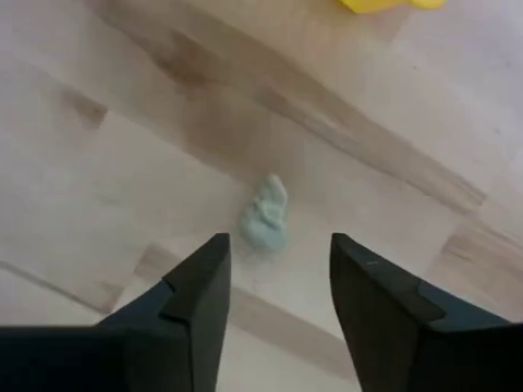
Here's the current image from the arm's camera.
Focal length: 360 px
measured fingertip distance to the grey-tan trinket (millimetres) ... 57
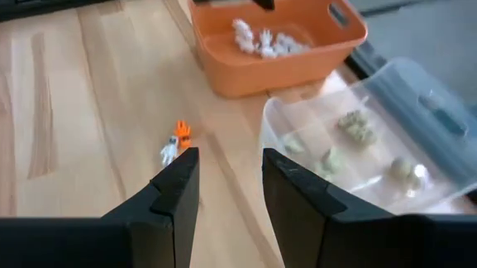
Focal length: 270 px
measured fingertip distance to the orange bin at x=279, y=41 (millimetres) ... 338
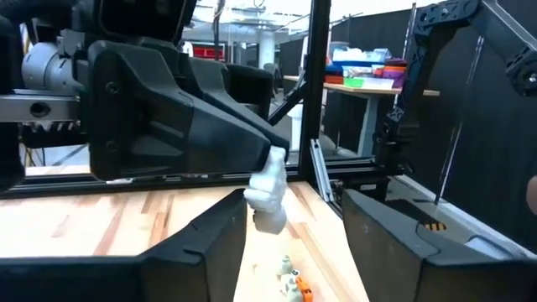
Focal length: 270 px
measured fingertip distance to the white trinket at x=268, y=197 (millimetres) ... 16
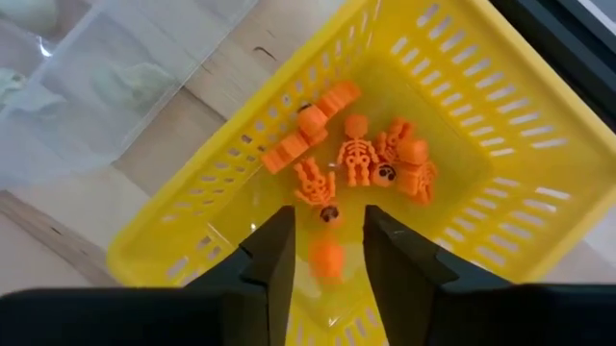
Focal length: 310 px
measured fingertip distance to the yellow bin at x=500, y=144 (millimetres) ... 95
